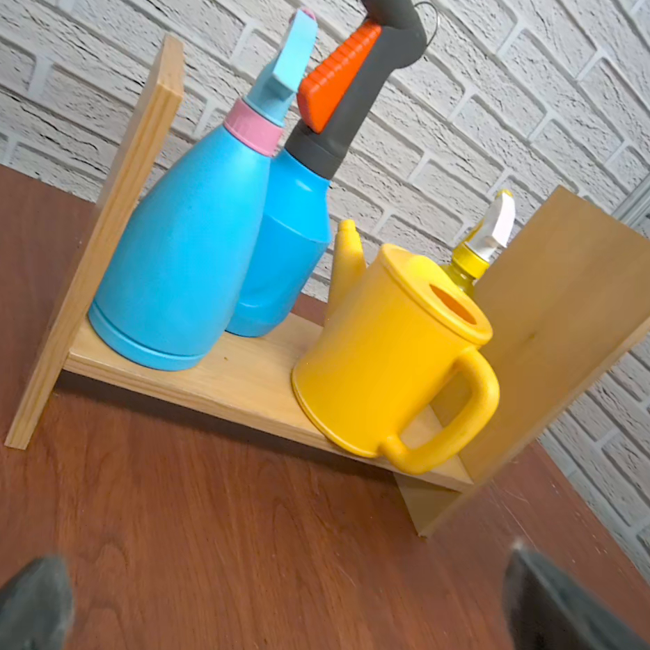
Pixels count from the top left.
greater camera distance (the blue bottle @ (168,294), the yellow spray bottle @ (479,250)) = yellow spray bottle
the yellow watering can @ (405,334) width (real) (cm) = 12.3
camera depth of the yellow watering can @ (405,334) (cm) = 30.5
